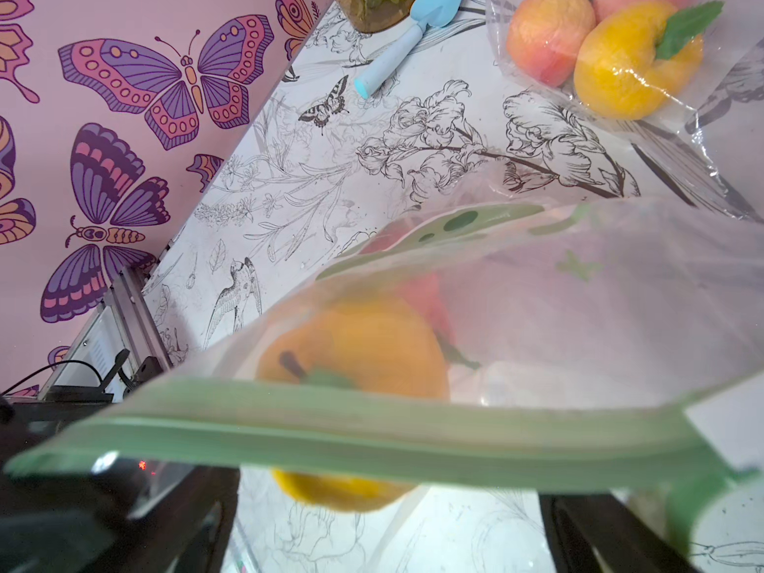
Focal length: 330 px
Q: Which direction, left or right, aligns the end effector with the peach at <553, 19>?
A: right
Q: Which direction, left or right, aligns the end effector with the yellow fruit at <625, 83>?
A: right
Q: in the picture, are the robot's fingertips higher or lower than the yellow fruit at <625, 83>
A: lower
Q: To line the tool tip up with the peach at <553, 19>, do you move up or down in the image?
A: up
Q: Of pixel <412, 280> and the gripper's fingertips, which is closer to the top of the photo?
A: pixel <412, 280>
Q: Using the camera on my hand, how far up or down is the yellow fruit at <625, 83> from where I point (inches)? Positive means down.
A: -3.7
